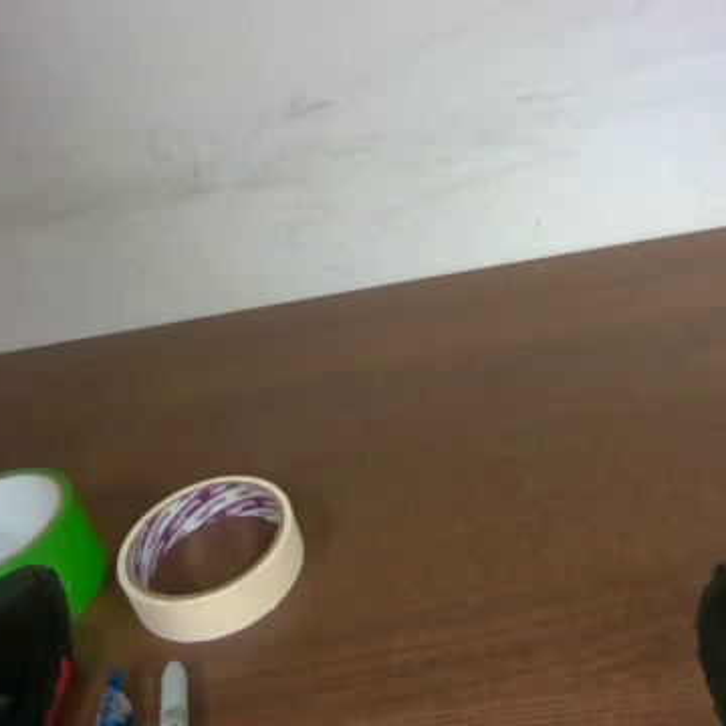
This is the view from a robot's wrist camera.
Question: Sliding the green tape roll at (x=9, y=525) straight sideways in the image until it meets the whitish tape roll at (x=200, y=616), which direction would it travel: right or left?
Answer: Right

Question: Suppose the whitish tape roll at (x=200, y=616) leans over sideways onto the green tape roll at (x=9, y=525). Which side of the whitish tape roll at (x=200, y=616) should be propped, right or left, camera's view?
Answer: Left

